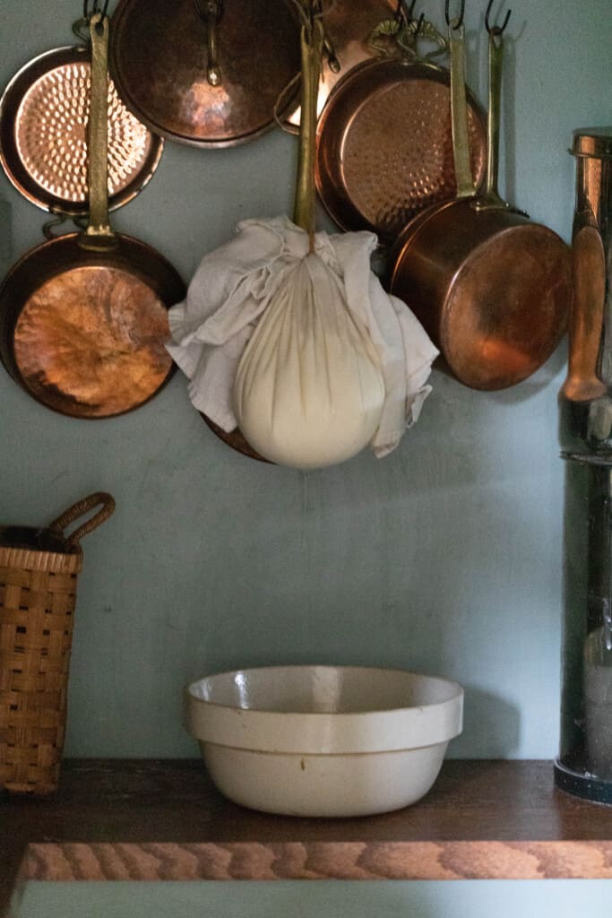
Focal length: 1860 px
The copper pan at x=484, y=264 or the cream colored bowl at x=323, y=735: which one's larger?
1. the copper pan
2. the cream colored bowl
Answer:
1. the copper pan
With the gripper opened to 0.26 metres, will the hanging cheese bag fit between the fingers?
1. No
2. Yes
Answer:
2. Yes
Before I do anything, I need to know how wide the copper pan at x=484, y=264 is.
1. 0.35 metres
2. 0.74 metres
3. 1.54 metres
4. 0.17 metres
Answer:
4. 0.17 metres
Could you tell me the width of the brass pan handle at x=99, y=142?
1. 0.11 metres
2. 0.04 metres
3. 0.02 metres
4. 0.06 metres
Answer:
3. 0.02 metres
Estimate the distance from the camera to the hanging cheese bag.
1. 1.67 metres
2. 1.08 metres
Answer:
1. 1.67 metres
